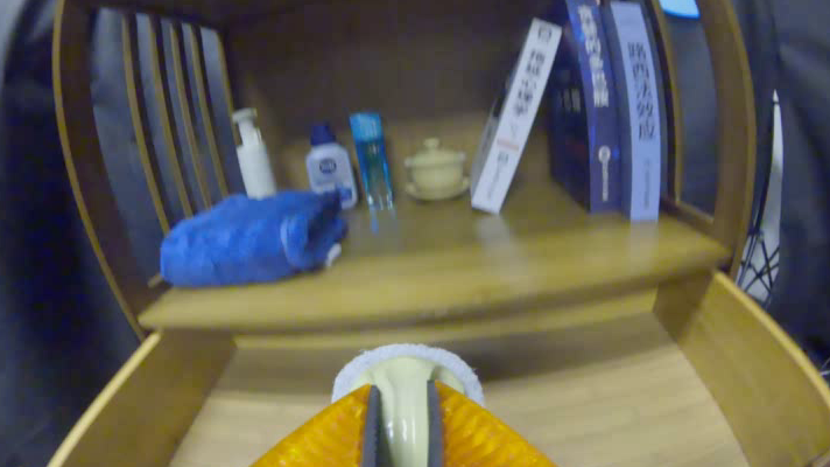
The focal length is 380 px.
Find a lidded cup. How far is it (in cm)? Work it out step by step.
Location: (435, 168)
Edges: (405, 169), (465, 169)
Size in the image = 465 - 405 = 60 px
True size ≈ 7.5 cm
Depth = focal length · true size / size in the image = 380 · 7.5 / 60 = 47.5 cm
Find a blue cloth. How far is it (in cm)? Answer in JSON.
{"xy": [252, 237], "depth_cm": 30.5}
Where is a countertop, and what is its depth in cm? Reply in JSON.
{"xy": [468, 270], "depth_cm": 29.7}
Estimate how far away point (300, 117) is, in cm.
52.8
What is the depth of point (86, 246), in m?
0.53
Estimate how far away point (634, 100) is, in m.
0.28
